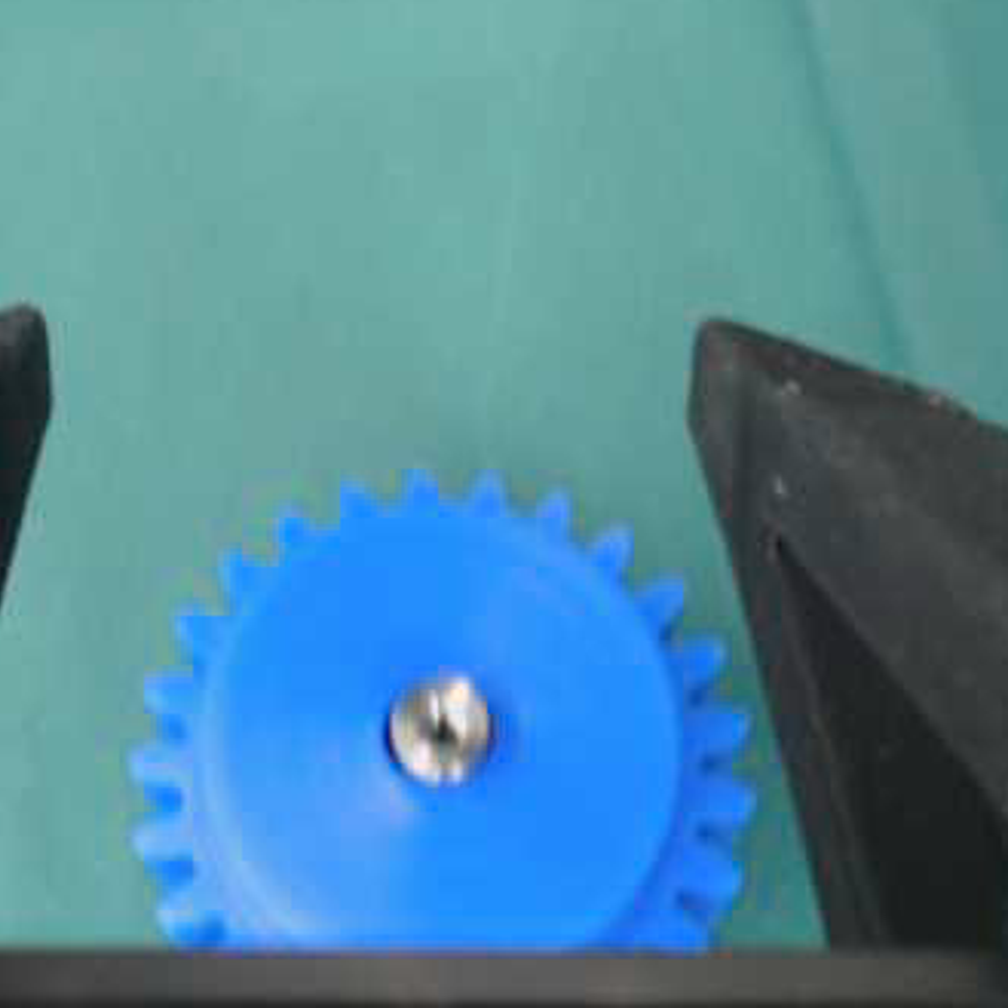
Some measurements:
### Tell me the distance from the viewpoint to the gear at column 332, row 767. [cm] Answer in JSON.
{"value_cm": 24.0}

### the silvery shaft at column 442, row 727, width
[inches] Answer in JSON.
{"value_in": 0.5}

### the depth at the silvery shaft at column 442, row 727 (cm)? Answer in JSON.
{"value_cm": 23.9}

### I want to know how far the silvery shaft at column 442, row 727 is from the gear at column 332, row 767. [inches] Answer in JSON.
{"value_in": 0.6}

